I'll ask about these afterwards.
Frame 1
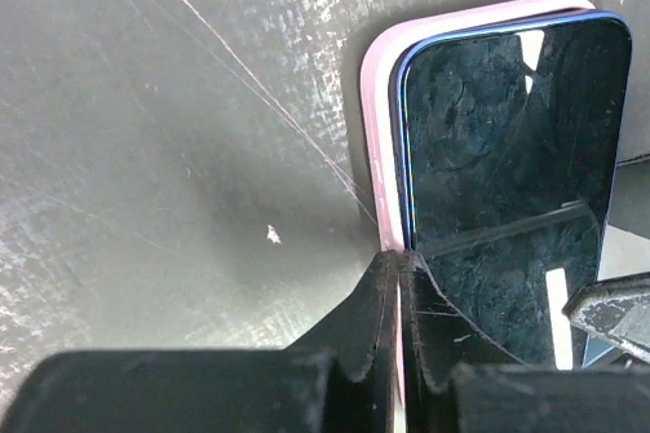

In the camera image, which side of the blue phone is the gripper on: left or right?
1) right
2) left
2
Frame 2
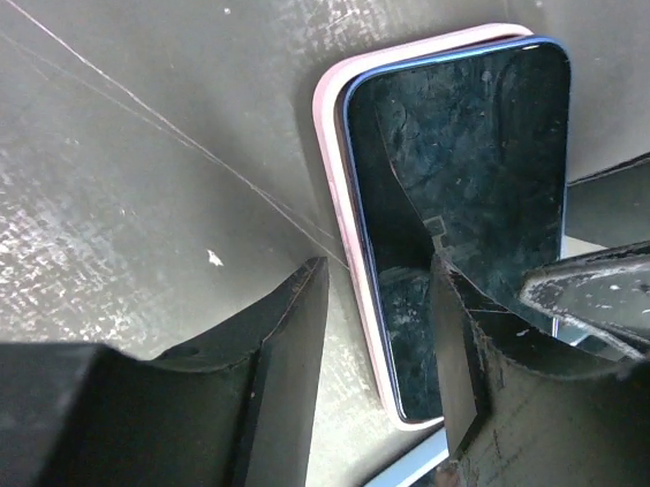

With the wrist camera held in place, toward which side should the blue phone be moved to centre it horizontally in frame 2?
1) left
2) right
1
